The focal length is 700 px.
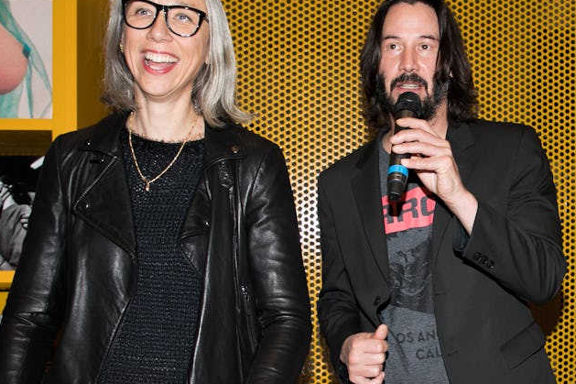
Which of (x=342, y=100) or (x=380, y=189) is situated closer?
(x=380, y=189)

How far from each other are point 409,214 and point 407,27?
563mm

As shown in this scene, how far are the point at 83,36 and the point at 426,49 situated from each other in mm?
1121

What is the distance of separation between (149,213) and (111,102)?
438 millimetres

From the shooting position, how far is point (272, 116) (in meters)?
2.81

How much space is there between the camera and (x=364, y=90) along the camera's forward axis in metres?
2.37

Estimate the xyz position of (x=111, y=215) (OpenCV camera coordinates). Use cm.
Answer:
(-41, 5, 163)

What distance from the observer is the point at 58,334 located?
1.84 m

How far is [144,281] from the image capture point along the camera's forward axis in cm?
159

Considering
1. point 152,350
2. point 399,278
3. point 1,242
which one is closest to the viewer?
point 152,350

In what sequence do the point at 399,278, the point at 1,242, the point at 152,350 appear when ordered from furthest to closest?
the point at 1,242, the point at 399,278, the point at 152,350

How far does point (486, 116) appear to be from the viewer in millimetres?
2812

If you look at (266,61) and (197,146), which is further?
(266,61)

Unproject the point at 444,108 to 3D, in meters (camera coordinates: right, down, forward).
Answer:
(0.47, -0.25, 2.09)

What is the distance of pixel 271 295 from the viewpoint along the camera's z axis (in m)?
1.63

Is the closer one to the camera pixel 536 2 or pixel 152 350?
pixel 152 350

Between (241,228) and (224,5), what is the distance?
1423 millimetres

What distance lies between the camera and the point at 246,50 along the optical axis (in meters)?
2.81

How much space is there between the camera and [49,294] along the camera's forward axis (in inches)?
65.3

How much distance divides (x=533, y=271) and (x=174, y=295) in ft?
2.84

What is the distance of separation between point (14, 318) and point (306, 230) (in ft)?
4.57

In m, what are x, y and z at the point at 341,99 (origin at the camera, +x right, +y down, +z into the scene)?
(0.21, -0.37, 2.82)

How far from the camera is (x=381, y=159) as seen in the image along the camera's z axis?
2087mm
